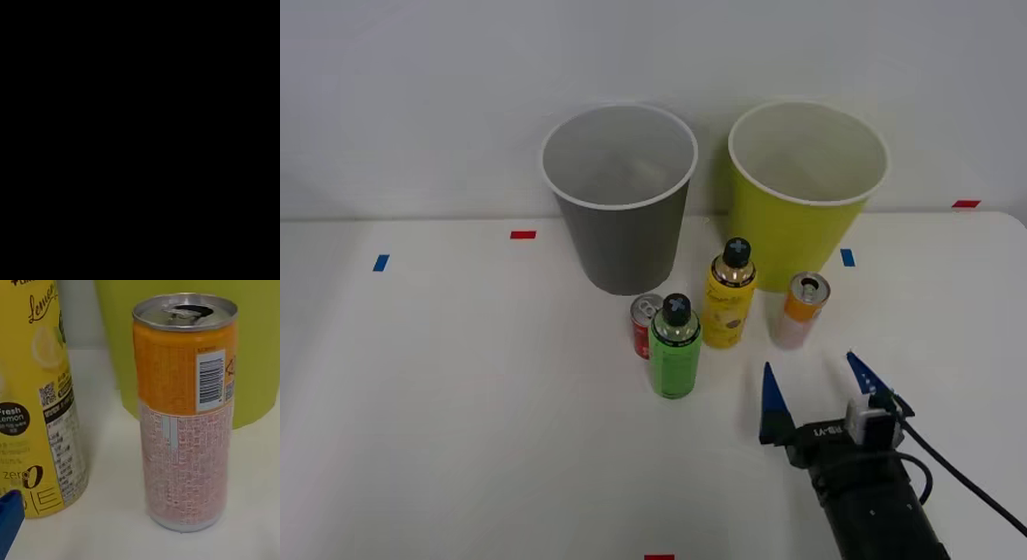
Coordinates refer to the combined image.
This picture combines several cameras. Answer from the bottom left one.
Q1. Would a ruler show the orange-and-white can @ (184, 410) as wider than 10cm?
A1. No

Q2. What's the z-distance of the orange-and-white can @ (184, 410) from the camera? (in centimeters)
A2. About 18.4cm

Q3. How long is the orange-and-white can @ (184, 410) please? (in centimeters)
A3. About 14.1cm

